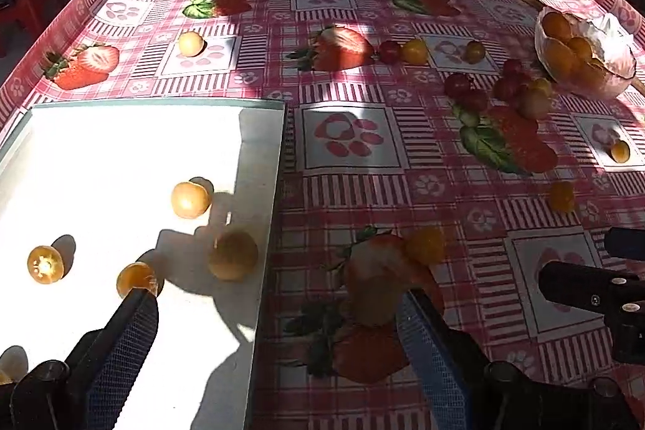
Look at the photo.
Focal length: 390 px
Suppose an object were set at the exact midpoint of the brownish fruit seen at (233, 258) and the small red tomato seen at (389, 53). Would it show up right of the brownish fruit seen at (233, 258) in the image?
Yes
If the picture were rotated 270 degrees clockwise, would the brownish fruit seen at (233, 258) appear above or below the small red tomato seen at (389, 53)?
Below
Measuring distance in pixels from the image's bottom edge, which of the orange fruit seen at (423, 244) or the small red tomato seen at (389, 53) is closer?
The orange fruit
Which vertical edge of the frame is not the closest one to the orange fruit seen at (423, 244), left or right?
Left
